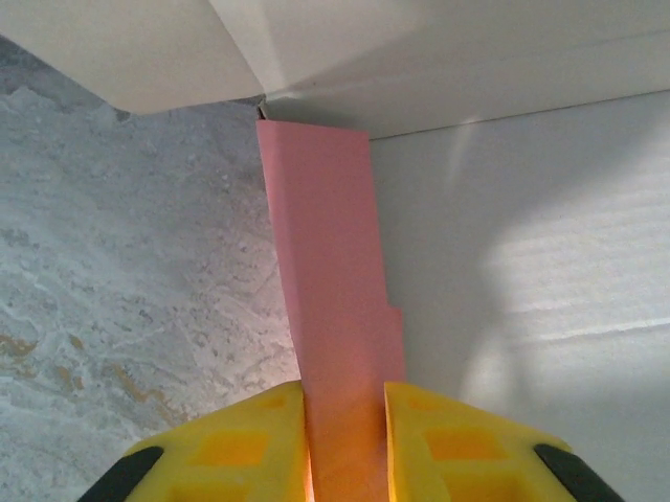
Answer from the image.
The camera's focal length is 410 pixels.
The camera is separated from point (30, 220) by 111 millimetres.
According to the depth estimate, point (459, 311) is 116 millimetres from the camera.
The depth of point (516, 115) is 119 millimetres.
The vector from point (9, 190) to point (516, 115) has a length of 144 millimetres.
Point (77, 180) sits 112 millimetres from the camera.
